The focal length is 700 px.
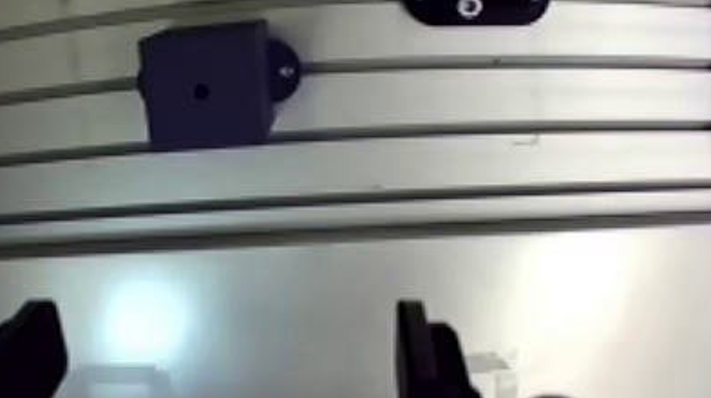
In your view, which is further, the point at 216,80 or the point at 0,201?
the point at 0,201

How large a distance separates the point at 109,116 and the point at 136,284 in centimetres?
13.6

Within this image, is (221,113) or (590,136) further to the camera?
(590,136)

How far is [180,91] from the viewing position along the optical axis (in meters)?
0.423

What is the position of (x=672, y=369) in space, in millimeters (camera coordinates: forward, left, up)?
(572, -290, -153)

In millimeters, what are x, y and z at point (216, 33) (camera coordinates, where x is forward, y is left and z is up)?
(415, 86, 103)

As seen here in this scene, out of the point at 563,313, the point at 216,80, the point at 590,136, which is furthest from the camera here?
the point at 563,313

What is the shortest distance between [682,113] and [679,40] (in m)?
0.059

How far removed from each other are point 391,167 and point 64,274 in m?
0.277

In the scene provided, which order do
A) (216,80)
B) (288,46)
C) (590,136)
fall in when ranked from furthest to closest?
(590,136) > (288,46) > (216,80)

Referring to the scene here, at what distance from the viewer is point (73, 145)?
1.654 ft

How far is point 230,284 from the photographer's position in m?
0.536

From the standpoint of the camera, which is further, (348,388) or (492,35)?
(348,388)

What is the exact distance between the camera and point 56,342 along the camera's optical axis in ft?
0.532

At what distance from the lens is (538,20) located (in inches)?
18.45

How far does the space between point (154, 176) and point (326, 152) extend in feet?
0.435

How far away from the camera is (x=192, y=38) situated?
0.414 metres

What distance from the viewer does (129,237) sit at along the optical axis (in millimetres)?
531

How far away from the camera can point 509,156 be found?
0.516 metres

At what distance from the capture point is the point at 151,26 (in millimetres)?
477

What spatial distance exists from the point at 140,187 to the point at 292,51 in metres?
0.158

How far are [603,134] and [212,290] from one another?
32.8 centimetres

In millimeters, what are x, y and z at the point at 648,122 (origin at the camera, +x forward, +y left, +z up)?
(513, -231, 63)
